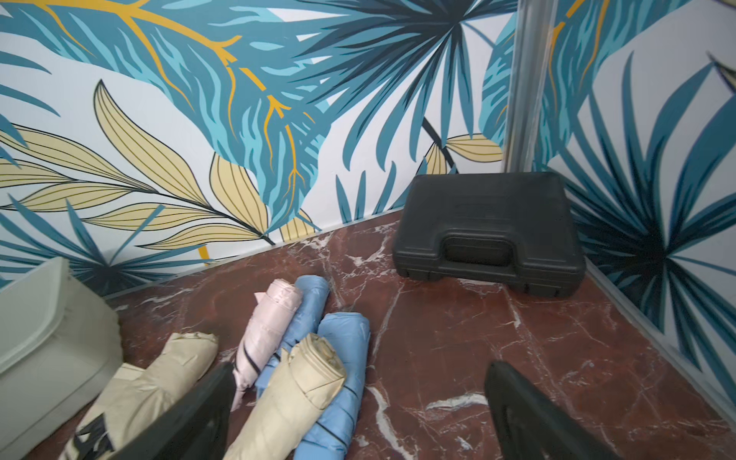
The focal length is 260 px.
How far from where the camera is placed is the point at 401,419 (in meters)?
0.291

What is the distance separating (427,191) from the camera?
450 millimetres

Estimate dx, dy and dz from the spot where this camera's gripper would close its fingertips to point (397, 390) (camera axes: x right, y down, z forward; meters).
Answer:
(0.042, 0.134, 0.216)

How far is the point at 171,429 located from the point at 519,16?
1.792 feet

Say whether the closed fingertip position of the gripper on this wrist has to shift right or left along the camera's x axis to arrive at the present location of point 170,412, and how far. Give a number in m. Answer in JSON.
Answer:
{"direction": "left", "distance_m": 0.053}

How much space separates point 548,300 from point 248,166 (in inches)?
20.20

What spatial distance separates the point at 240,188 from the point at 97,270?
15.52 inches

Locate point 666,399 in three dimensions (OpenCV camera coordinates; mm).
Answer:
(294, 156, 249)

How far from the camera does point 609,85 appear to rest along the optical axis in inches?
12.15

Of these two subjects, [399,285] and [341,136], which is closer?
[399,285]

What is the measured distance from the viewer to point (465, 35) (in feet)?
1.300

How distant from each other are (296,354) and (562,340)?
0.311m

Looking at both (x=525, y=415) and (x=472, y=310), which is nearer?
(x=525, y=415)

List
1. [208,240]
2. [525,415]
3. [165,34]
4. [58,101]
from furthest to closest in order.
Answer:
[208,240], [58,101], [165,34], [525,415]

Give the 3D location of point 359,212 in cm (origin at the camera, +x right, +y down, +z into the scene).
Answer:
(-0.5, -2.8, 56.8)

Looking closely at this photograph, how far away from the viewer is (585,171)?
0.378m

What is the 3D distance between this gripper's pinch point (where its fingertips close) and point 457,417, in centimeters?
25.5

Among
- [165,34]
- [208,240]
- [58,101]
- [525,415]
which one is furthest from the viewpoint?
[208,240]

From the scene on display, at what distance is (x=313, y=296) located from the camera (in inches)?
15.51

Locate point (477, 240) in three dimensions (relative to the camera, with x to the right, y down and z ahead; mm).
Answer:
(160, 18, 356)

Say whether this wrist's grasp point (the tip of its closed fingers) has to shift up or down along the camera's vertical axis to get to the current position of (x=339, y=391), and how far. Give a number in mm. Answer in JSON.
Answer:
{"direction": "down", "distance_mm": 115}

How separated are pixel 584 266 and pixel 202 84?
56.5 centimetres

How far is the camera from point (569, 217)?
0.341 m

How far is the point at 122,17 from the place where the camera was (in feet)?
1.113

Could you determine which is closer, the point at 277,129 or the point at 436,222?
the point at 436,222

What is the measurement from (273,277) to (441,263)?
1.032 feet

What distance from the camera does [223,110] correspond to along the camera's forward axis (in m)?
0.418
